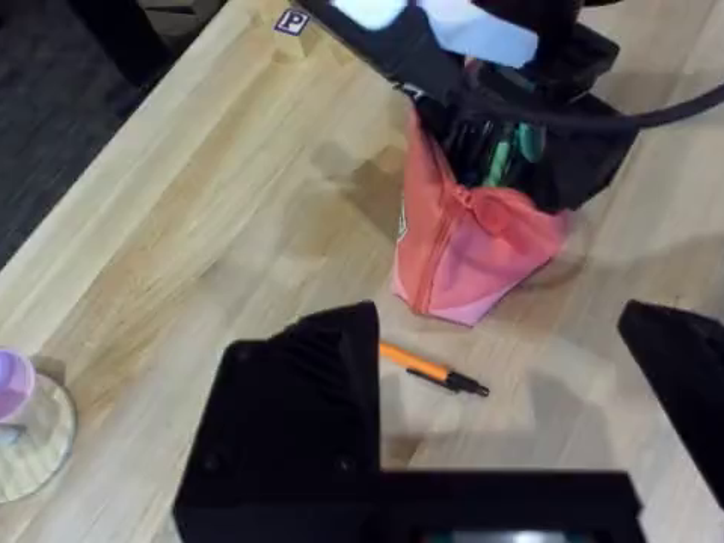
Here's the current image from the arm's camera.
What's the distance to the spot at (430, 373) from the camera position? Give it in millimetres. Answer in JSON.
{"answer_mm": 421}
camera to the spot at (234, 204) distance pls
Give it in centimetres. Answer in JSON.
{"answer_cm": 50.9}
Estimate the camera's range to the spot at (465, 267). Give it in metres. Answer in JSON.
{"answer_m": 0.393}
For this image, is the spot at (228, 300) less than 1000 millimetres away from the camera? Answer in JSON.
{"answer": true}
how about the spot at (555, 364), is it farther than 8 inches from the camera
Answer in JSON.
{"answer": true}
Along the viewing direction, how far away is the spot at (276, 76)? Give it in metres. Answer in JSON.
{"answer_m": 0.559}
